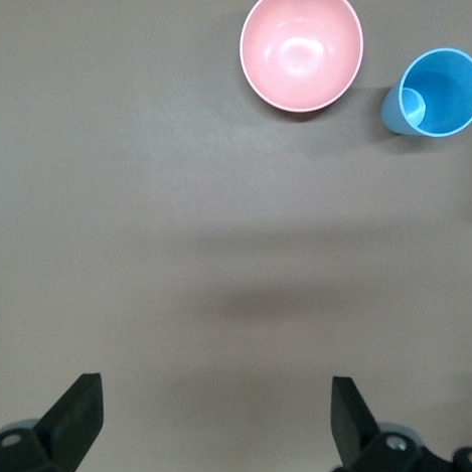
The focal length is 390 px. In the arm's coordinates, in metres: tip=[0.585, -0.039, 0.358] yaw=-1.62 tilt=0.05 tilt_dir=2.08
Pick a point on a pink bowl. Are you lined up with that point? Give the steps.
Pink bowl: at (300, 45)
Going straight down, the gripper lands at: (247, 249)
Gap right in the picture ≈ 0.068 m
Gap up in the picture ≈ 0.248 m
Picture right, in the arm's axes = (cos(yaw), sin(yaw)) = (cos(-1.62), sin(-1.62)) = (-0.049, -0.999)
Picture up, in the arm's axes = (-sin(yaw), cos(yaw)) = (0.999, -0.049)
Move = gap right × picture right + gap up × picture up = 0.068 × (-0.049, -0.999) + 0.248 × (0.999, -0.049) = (0.244, -0.080) m
New position = tip + move = (0.585, -0.039) + (0.244, -0.080) = (0.829, -0.119) m
Length of the move = √(0.244² + (-0.080)²) = 0.257 m
Lined up (within 0.02 m)? 0.257 ≥ 0.02, so no
